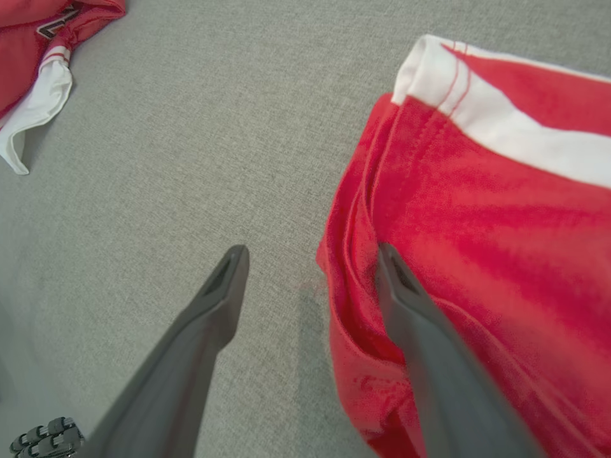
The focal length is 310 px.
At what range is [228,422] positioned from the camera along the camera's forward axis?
14.7cm

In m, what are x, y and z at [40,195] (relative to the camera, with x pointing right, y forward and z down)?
(-0.232, 0.264, -0.029)

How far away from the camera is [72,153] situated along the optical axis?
0.839ft

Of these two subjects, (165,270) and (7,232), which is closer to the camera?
(165,270)

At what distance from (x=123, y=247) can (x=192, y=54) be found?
14.7 cm

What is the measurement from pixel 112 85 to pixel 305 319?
25.8 cm

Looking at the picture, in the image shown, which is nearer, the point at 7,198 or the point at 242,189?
the point at 242,189

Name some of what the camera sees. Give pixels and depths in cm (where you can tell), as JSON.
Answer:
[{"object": "red shorts", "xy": [527, 223]}, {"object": "red-and-white shirt", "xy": [19, 63], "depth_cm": 29.0}]

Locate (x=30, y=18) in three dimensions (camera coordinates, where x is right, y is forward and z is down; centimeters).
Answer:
(-25.3, 26.8, -19.4)

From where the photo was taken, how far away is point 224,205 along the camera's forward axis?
174mm

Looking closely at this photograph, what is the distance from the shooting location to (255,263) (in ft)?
0.52

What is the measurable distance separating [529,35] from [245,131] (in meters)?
0.15

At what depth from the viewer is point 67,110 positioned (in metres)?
0.28

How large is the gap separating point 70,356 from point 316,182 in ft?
0.69

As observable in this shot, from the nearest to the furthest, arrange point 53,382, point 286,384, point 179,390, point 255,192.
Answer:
point 179,390 → point 286,384 → point 255,192 → point 53,382

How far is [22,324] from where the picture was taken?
0.834 feet

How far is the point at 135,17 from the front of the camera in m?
0.28

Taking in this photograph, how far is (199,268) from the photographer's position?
171 mm
